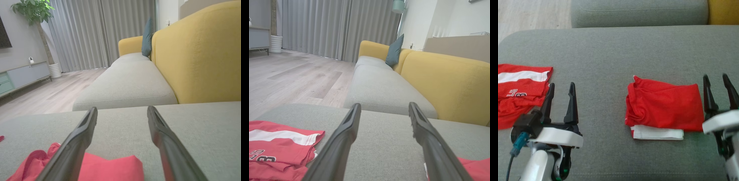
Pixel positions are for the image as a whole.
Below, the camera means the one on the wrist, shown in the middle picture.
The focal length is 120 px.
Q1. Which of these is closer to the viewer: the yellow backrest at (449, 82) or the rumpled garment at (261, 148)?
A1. the rumpled garment

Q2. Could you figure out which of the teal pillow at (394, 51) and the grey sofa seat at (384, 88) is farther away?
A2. the teal pillow

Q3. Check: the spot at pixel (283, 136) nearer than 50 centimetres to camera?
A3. yep

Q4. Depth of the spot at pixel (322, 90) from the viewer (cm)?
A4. around 149.9 centimetres

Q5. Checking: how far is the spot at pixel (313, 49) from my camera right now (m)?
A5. around 3.609 metres

